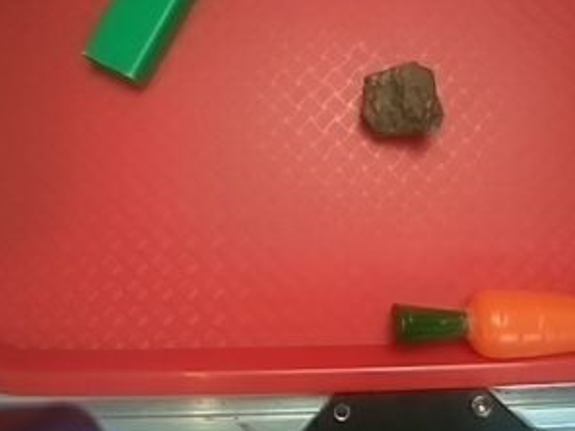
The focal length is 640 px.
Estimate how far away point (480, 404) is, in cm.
27.0
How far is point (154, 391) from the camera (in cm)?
27.2
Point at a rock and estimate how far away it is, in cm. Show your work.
Location: (401, 101)
Opposite edges: (362, 100), (439, 100)
Apparent size = 439 - 362 = 77 px
True size ≈ 3.5 cm
Distance from the camera = focal length * true size / apparent size = 640 * 3.5 / 77 = 29.1 cm
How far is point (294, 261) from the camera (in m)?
0.290
